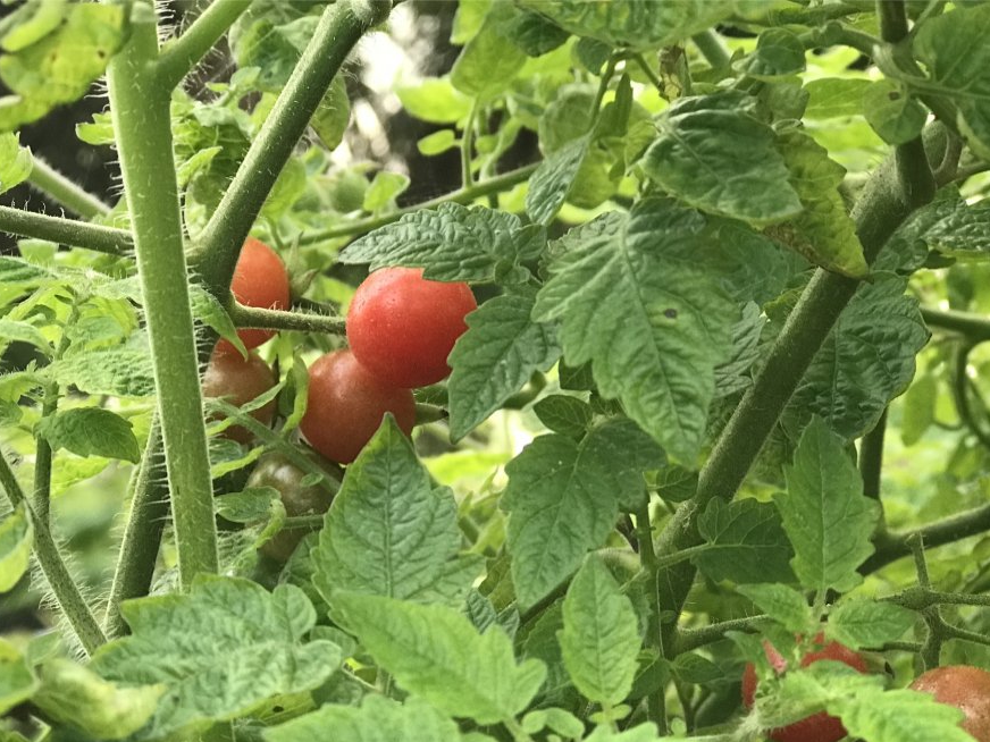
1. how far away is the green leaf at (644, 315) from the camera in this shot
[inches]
Estimated at 13.9 inches.
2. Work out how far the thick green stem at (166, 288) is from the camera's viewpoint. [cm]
Looks like 38.0 centimeters.
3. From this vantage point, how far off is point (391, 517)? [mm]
About 362 millimeters from the camera.
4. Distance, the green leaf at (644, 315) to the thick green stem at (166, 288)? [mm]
roughly 98 millimeters
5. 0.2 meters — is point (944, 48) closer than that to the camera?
No.
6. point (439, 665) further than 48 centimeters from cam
No.
